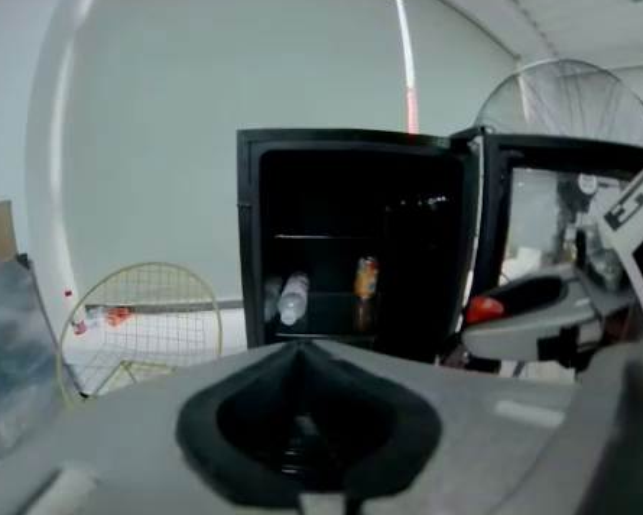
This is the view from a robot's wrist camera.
Which is further off, pixel <351, 330> or pixel <237, 242>? -> I'd go with pixel <237, 242>.
Pixel <441, 62> is less than 200 cm from camera, true? True or false? -> true
Find the distance between pixel <470, 211> and the camera. (Unit: cm) -> 32.2 cm or so.
